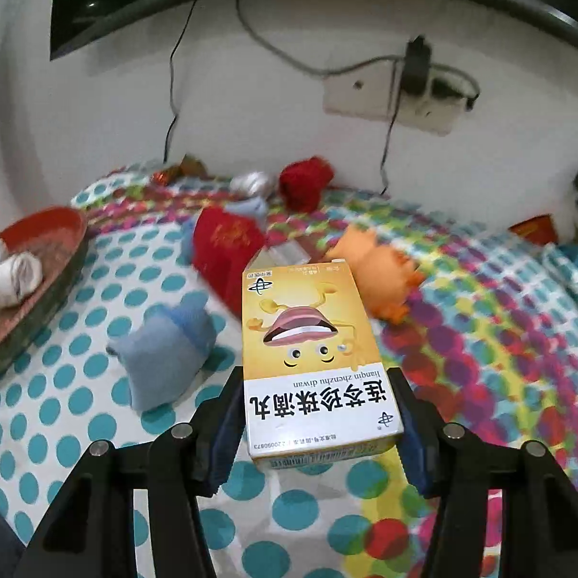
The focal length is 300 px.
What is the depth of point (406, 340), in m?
0.220
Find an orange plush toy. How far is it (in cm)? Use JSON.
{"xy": [385, 275], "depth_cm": 21.2}
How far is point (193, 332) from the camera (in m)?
0.164
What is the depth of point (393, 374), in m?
0.104
